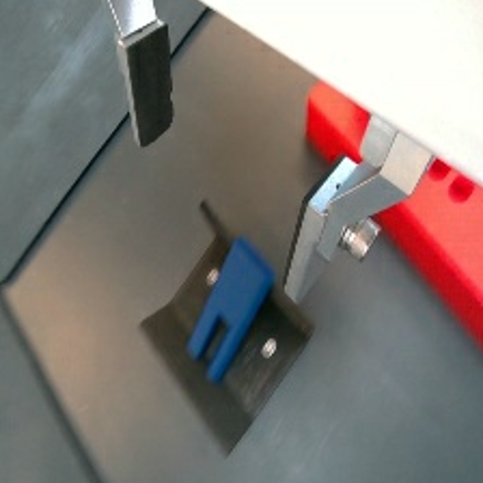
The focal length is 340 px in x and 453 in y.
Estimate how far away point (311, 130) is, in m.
0.337
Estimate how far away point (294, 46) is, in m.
0.073
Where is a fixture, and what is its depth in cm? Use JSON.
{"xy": [190, 313], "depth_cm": 34.1}
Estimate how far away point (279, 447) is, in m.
0.304
